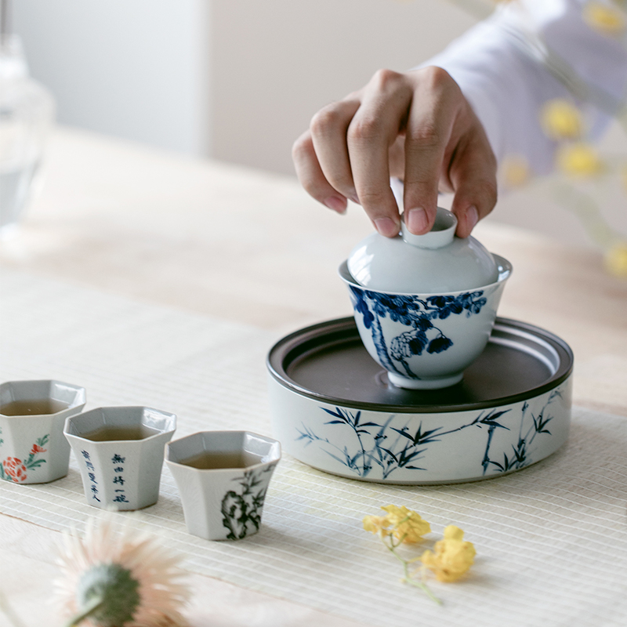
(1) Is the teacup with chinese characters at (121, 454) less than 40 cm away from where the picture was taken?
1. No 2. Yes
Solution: 1.
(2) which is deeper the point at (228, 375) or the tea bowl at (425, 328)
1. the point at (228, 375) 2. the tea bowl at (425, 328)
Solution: 1.
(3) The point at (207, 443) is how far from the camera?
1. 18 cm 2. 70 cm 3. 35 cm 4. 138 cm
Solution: 2.
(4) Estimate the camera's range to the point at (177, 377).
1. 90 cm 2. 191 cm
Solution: 1.
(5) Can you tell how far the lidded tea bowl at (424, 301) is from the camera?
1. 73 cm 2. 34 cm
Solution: 1.
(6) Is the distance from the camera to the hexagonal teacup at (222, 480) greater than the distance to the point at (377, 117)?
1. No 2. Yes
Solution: 1.
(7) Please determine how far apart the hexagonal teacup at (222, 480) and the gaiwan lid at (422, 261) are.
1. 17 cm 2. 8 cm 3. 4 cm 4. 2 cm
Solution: 1.
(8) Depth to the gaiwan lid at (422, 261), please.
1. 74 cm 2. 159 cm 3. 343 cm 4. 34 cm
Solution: 1.
